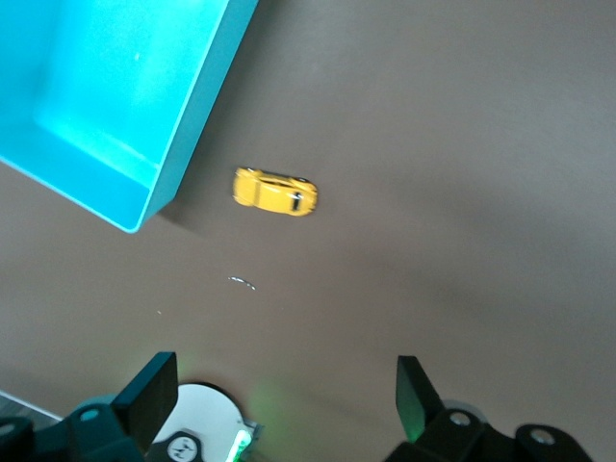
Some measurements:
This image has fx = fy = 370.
Find the bin. Give the pixel, then the depth in mm. It may not be in the frame, in which case answer skip. (182, 145), 433 millimetres
quick q: pixel (214, 423) under 300 millimetres from the cam? (Y/N) N.
Range to pixel (595, 401) (mm)? A rough figure will do. Just the number. 544
